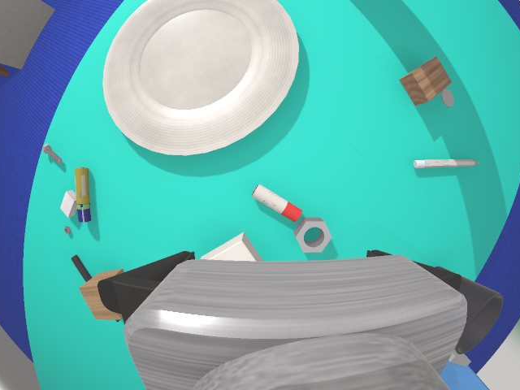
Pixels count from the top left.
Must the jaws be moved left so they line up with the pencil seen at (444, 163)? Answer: no
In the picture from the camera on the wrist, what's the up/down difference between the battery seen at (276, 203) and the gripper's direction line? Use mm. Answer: 17 millimeters up
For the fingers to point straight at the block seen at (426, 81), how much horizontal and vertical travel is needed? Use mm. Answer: 166 millimeters right; 150 millimeters up
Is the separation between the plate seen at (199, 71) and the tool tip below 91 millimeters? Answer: no
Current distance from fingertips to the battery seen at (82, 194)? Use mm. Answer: about 243 millimeters
